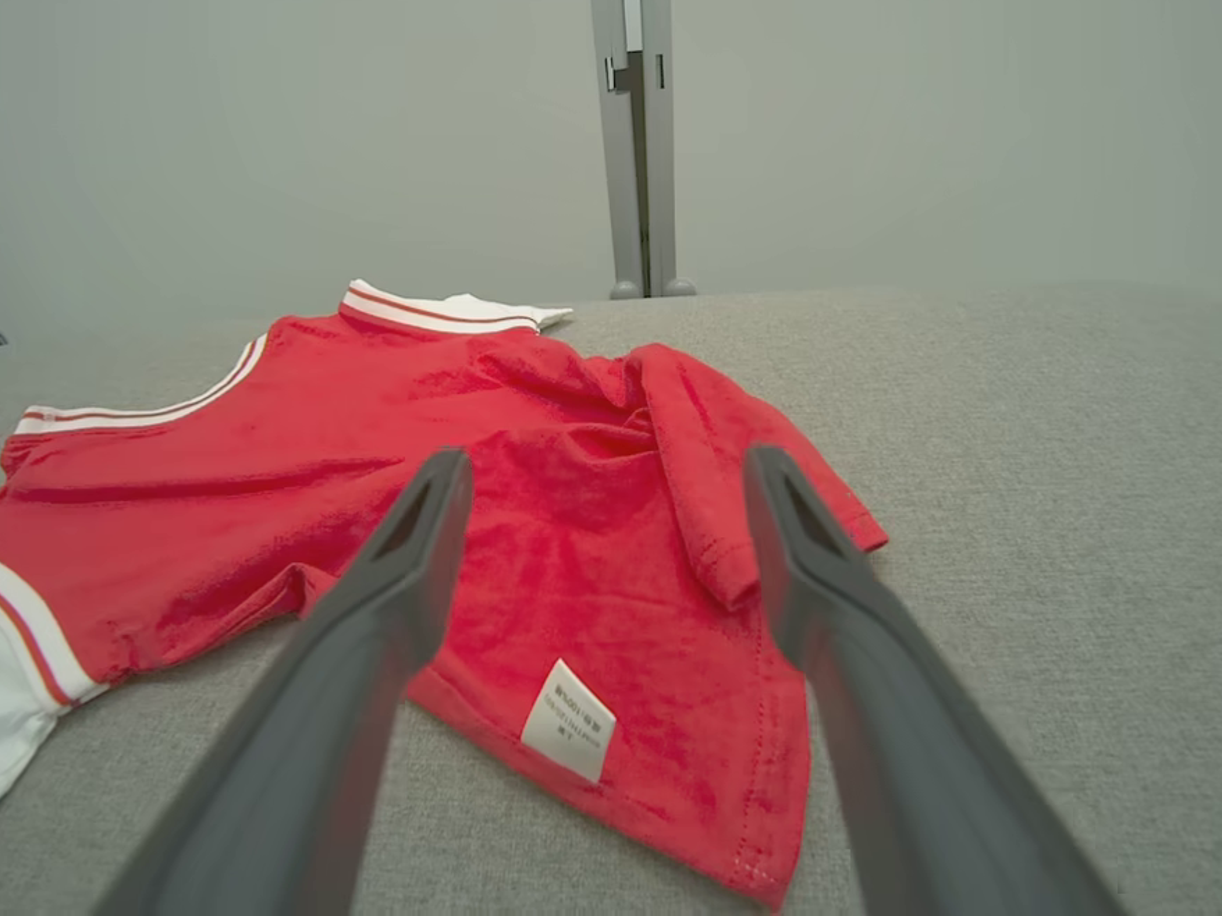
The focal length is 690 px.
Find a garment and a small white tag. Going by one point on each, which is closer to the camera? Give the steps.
Garment: at (171, 528), depth ≈ 31.8 cm
Small white tag: at (567, 730), depth ≈ 19.4 cm
Compare the depths: 19.4 < 31.8
Answer: small white tag
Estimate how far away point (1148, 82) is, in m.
0.71
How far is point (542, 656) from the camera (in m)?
0.24
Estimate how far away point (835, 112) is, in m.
0.77
